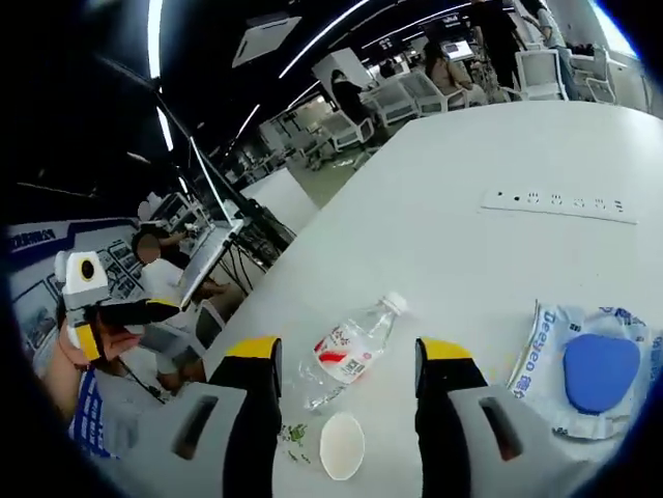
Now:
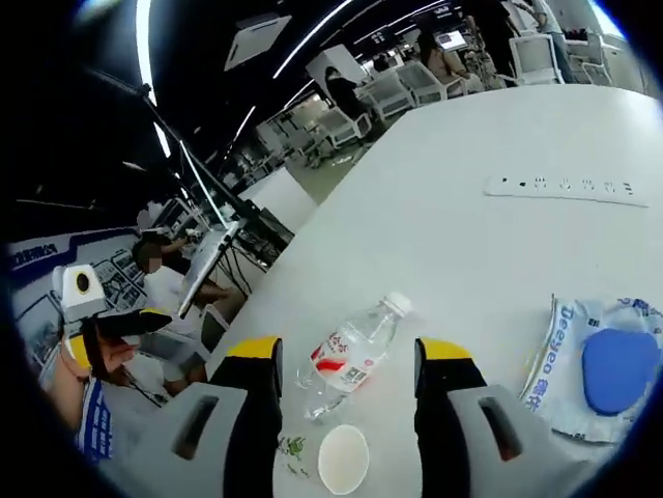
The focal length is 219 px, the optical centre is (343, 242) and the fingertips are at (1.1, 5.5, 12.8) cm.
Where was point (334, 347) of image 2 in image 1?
[336, 340]
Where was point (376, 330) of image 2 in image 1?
[375, 327]
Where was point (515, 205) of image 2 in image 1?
[511, 218]
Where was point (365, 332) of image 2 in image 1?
[365, 328]
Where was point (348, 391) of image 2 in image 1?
[347, 383]
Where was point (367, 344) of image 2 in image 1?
[367, 339]
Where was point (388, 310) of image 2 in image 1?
[387, 309]
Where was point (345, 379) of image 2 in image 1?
[345, 370]
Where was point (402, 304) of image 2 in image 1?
[399, 303]
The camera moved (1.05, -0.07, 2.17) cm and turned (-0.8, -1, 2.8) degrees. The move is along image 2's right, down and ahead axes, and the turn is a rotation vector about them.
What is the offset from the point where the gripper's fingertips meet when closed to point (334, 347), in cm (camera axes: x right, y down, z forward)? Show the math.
Same point in image 1: (336, 340)
Lens distortion: small
With the camera's turn undone = (336, 340) rotated by (0.8, 1, -2.8) degrees = (345, 336)
Disparity in x = 345 - 334 = 11 px
Pixels from centre = 345 - 343 = 2 px
Depth = (focal length * move right - pixels from centre * move ahead) / disparity = (219 * 1.05 - 2 * 2.17) / 11 = (229.95 - 4.34) / 11 = 225.61 / 11 = 20.5 cm
Right of the camera ~ -1.0 cm
Down from the camera ~ 10.7 cm
Offset = (right, down, depth) - fingertips = (-1.0, 10.7, 20.5) - (1.1, 5.5, 12.8) = (-2.1, 5.2, 7.7) cm
Would the fingertips close on that exact spot? no
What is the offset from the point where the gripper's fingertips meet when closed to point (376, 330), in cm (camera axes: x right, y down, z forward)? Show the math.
Same point in image 1: (375, 327)
Lens distortion: small
With the camera's turn undone = (375, 327) rotated by (0.8, 1, -2.8) degrees = (383, 322)
Disparity in y = 322 - 330 = -8 px, too small to triangulate
Estimated depth ~ 19.8 cm
Right of the camera ~ 3.2 cm
Down from the camera ~ 8.5 cm
Offset = (right, down, depth) - fingertips = (3.2, 8.5, 19.8) - (1.1, 5.5, 12.8) = (2.1, 3.0, 7.0) cm
Would the fingertips close on that exact spot? no
